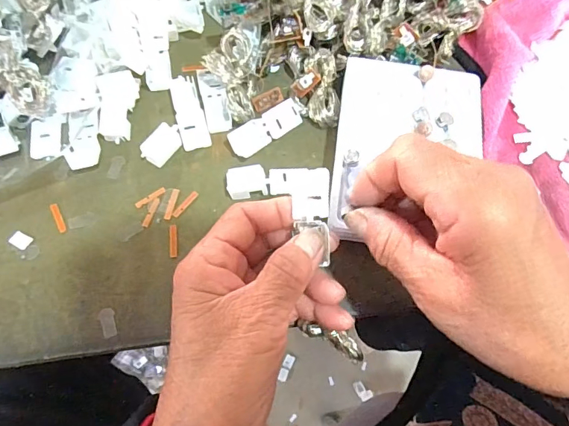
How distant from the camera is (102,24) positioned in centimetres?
32.2

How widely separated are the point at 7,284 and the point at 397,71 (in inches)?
11.66

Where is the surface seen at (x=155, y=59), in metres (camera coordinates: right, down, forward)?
(-0.096, -0.114, 0.320)

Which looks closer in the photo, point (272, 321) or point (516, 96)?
point (272, 321)

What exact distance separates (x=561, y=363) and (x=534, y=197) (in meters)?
0.066

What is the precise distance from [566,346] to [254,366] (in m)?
0.126

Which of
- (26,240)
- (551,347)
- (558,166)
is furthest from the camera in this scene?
(558,166)

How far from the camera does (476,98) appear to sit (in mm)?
302

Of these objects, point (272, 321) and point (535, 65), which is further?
point (535, 65)

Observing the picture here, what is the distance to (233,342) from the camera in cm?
19.1

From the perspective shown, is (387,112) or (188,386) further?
(387,112)

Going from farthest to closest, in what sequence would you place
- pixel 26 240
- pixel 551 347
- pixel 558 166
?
1. pixel 558 166
2. pixel 26 240
3. pixel 551 347

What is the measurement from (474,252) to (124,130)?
0.244 metres

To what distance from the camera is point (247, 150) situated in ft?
0.971

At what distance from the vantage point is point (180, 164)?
300mm

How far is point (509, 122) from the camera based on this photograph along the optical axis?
314mm

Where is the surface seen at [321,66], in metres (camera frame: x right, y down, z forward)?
(0.027, -0.105, 0.310)

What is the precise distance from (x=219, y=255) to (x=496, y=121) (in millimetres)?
221

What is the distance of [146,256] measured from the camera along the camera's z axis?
0.904 feet

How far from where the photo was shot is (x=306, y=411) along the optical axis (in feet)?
2.952

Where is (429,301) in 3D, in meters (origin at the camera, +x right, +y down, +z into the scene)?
(0.064, 0.039, 0.190)

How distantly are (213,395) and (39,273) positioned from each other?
155mm

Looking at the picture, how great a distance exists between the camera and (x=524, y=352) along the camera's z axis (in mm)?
174
